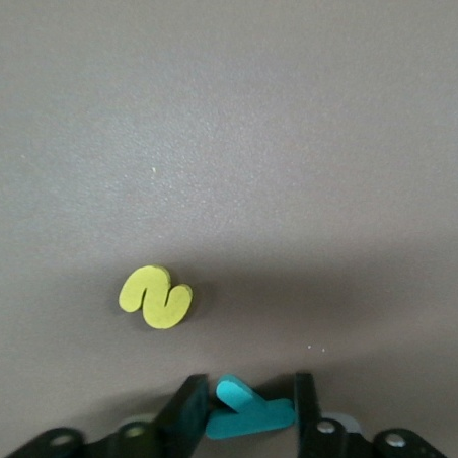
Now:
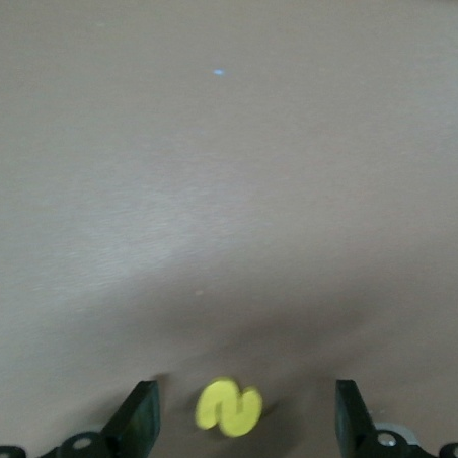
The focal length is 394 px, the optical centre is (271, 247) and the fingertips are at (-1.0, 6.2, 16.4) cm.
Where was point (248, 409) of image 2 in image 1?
[176, 304]
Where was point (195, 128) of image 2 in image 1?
out of view
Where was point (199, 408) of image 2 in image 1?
[124, 288]
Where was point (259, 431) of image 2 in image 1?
[186, 333]
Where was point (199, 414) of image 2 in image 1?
[123, 295]
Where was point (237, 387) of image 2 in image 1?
[169, 278]
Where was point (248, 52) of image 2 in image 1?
out of view
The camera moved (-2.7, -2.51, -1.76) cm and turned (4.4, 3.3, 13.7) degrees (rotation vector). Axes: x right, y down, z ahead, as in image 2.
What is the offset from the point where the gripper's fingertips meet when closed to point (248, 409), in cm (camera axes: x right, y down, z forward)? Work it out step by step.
Same point in image 1: (176, 304)
Lens distortion: small
Corrected for the turn = (176, 304) rotated by (-4.4, -3.3, -13.7) degrees = (171, 361)
Disparity in x = 171 - 248 = -77 px
Pixels from centre = 171 - 271 = -100 px
Depth = (focal length * move right - pixels from centre * move ahead) / disparity = (394 * (-2.7) - (-100) * (-1.76)) / (-77) = (-1063.8 - 176) / (-77) = -1239.8 / (-77) = 16.1 cm
Right of the camera = (x - centre x) * depth / focal length = (248 - 271) * 16.1 / 394 = -0.9 cm
Down from the camera = (y - centre y) * depth / focal length = (409 - 247) * 16.1 / 394 = 6.6 cm
From the fingertips = (right, down, depth) - fingertips = (-0.9, 6.6, 16.1) - (-1.0, 6.2, 16.4) = (0.1, 0.4, -0.3) cm
If I closed now, would that point be between the fingertips? yes
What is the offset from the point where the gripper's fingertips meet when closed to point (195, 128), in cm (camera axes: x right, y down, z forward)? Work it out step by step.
Same point in image 1: out of view, so can't triangulate
Depth by eye: about 16.9 cm
Right of the camera = (x - centre x) * depth / focal length = (195 - 271) * 16.9 / 394 = -3.3 cm
Down from the camera = (y - centre y) * depth / focal length = (128 - 247) * 16.9 / 394 = -5.1 cm
From the fingertips = (right, down, depth) - fingertips = (-3.3, -5.1, 16.9) - (-1.0, 6.2, 16.4) = (-2.3, -11.3, 0.5) cm
If I closed now, would that point be between the fingertips? no
